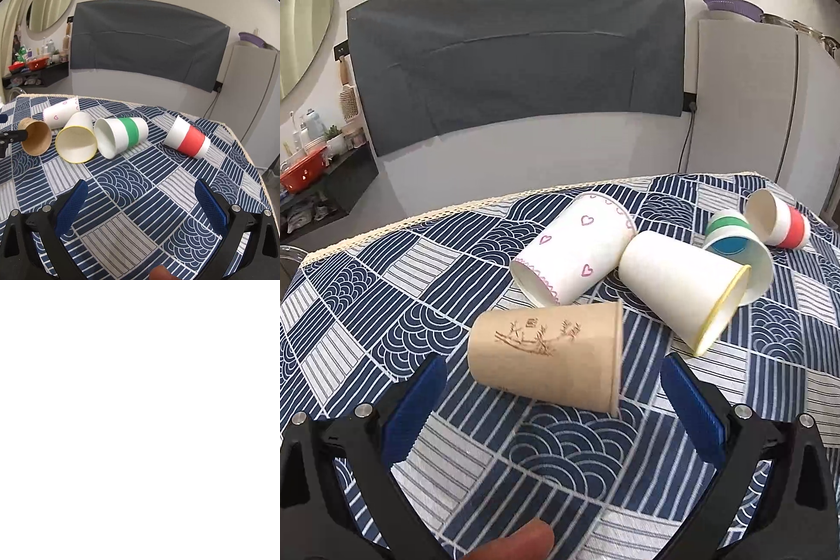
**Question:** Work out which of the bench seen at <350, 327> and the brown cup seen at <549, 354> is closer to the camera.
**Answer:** brown cup

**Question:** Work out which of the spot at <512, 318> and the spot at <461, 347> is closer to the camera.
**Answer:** spot at <512, 318>

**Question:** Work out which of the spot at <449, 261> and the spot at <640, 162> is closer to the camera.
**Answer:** spot at <449, 261>

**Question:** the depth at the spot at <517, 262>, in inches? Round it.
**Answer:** 7

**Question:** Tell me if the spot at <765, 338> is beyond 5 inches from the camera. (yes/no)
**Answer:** yes

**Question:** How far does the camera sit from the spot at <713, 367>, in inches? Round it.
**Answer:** 7

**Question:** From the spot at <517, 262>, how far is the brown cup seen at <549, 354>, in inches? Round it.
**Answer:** 3

